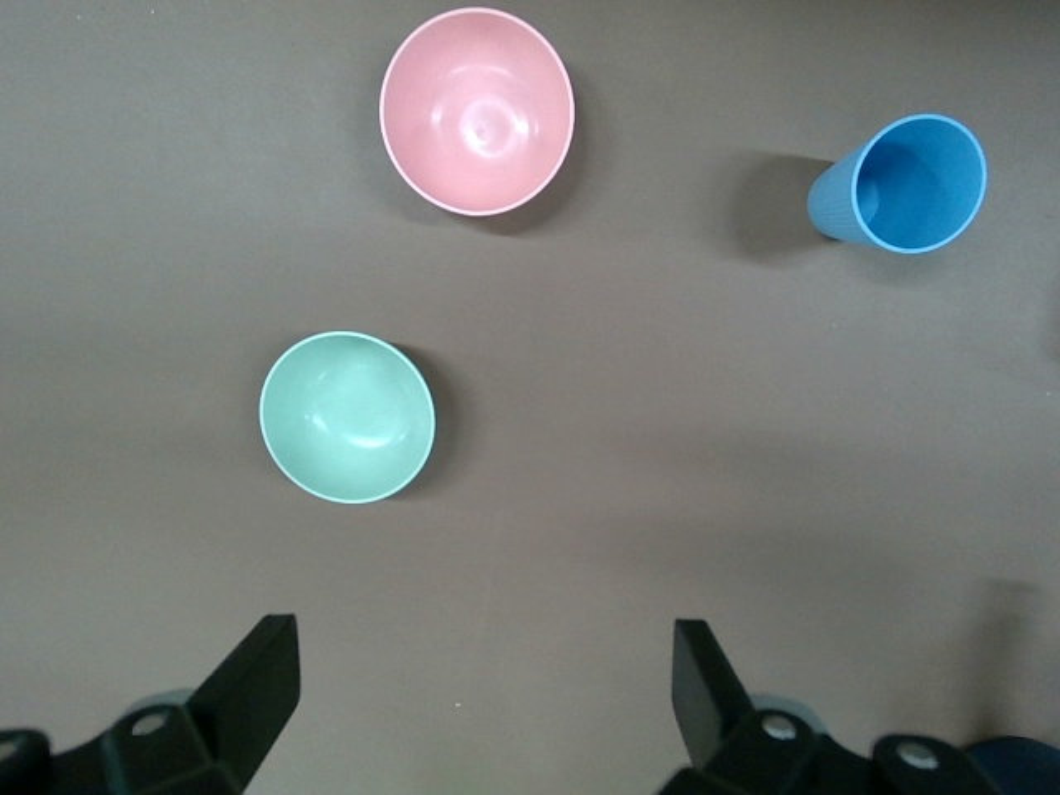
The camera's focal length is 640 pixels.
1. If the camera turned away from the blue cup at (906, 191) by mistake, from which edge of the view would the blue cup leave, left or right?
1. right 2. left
1. right
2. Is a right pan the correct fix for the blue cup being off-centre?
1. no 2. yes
2. yes
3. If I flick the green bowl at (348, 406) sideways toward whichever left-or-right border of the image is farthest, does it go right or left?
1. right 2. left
1. right
